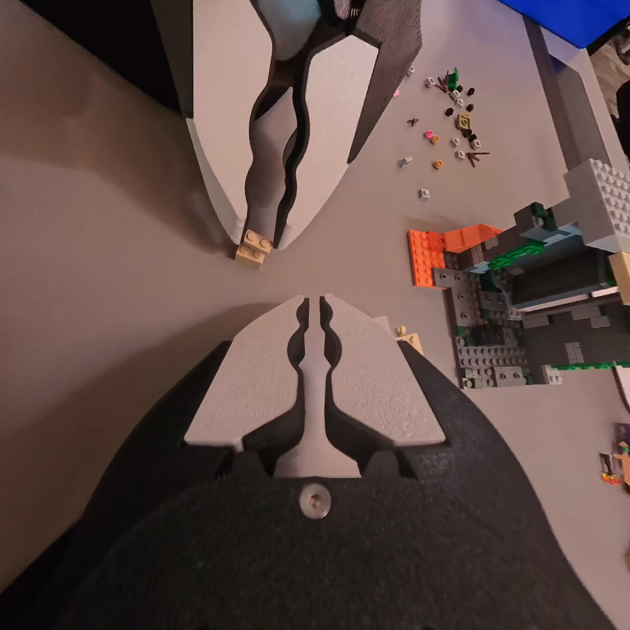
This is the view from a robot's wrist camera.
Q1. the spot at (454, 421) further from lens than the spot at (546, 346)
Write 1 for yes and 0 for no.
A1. 0

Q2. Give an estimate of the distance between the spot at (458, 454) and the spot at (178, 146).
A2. about 0.21 m

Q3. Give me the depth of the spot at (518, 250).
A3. about 0.18 m

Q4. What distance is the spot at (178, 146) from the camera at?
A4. about 0.17 m

